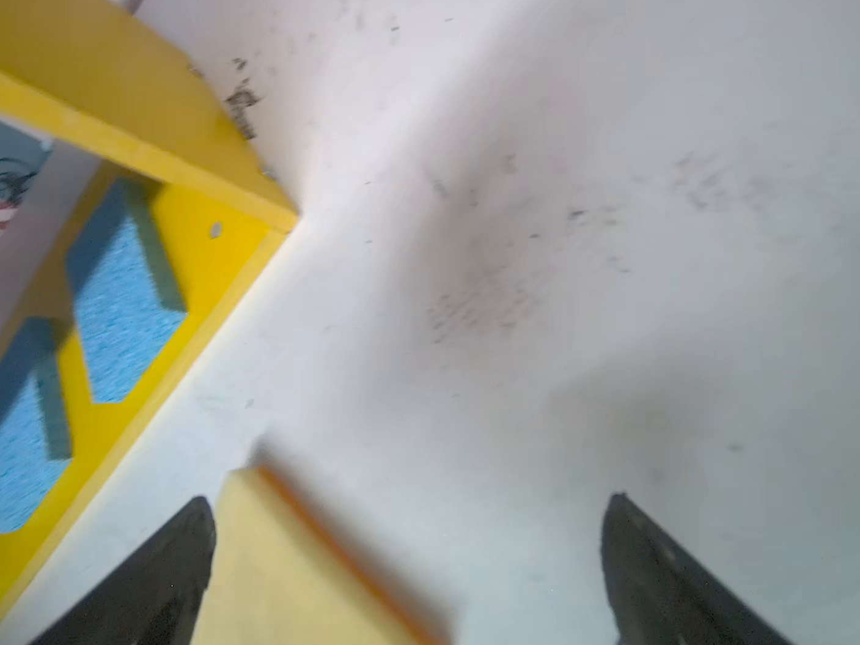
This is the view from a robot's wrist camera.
How far must the arm move sideways so the gripper is aligned with the tan sponge seen at (293,568)?
1) 44 millimetres right 2) 44 millimetres left
Answer: 2
Please estimate how far the tan sponge seen at (293,568) lies ahead of the gripper tips along its pointing axis.
1) 36 millimetres 2) 71 millimetres
Answer: 1
